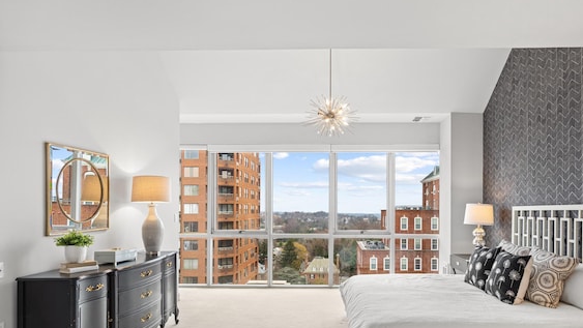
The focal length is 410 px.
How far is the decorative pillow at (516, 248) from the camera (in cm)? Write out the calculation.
Edges: (498, 244), (531, 254)
Real size: about 31.7 cm
Size in pixels = sqrt((531 - 498)^2 + (254 - 244)^2) = 34 px
Distance from the camera = focal length * real size / size in pixels = 410 * 31.7 / 34 = 382.3 cm
